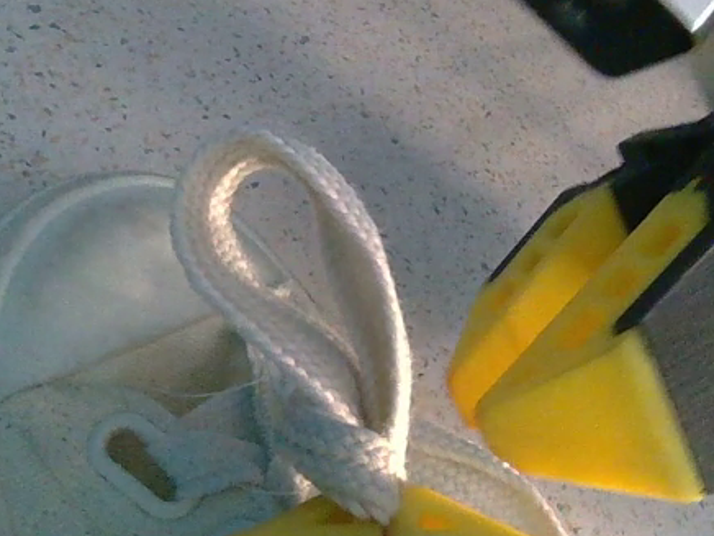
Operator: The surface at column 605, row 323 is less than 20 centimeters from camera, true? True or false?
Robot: true
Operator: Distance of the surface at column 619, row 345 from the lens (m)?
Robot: Around 0.105 meters.
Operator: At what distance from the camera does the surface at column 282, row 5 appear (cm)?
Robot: Roughly 29.5 centimeters.
